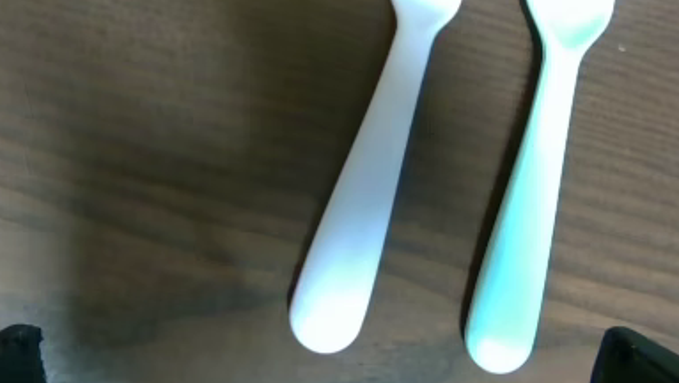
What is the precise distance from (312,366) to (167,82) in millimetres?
97

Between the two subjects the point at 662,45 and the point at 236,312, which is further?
the point at 662,45

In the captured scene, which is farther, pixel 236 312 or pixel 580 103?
pixel 580 103

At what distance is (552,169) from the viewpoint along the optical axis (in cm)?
18.7

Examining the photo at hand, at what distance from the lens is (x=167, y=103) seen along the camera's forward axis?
173 mm

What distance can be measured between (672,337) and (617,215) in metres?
0.04

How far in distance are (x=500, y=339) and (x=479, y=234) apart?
1.29 inches

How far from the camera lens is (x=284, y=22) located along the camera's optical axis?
0.599 feet

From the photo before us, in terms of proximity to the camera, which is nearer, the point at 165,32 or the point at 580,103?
the point at 165,32

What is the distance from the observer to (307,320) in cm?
17.0

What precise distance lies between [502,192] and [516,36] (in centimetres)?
5.5

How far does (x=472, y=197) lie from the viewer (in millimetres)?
191

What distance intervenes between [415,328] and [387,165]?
5.2 centimetres

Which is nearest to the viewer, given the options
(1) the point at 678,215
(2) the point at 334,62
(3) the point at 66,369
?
(3) the point at 66,369

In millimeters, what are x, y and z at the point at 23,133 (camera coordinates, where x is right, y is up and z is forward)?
(-93, 17, 164)

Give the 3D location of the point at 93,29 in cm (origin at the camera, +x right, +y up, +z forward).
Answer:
(-7.6, 5.0, 17.0)

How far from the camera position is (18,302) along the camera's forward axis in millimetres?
160

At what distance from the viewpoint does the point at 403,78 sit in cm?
18.2

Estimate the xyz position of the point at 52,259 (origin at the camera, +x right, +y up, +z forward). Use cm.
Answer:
(-8.3, -2.0, 16.3)

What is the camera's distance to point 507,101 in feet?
0.64

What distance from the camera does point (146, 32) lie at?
6.81 inches

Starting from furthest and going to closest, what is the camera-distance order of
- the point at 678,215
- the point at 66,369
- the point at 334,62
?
the point at 678,215
the point at 334,62
the point at 66,369

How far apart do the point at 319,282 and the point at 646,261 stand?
0.375 ft
